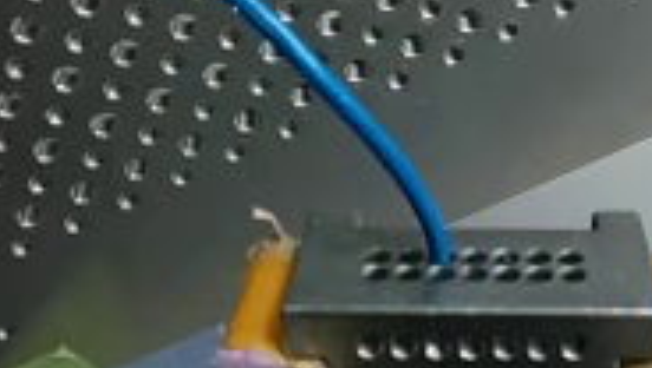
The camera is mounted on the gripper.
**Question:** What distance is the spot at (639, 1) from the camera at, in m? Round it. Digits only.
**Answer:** 0.34

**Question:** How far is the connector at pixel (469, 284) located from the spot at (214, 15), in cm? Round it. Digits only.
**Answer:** 23

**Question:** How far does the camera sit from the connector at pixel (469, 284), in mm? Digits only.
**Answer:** 116

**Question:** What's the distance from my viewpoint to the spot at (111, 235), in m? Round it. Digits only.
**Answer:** 0.38

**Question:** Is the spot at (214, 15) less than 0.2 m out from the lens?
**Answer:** No.

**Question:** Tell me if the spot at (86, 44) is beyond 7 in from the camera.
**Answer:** Yes.

